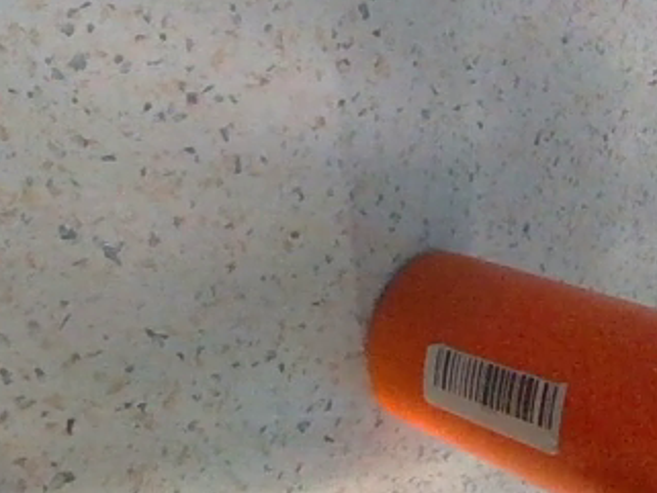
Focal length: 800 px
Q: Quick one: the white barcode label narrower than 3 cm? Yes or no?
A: Yes.
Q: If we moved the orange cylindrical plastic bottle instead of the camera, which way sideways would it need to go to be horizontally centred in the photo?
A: Left.
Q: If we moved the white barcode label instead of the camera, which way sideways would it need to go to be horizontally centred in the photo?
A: Left.
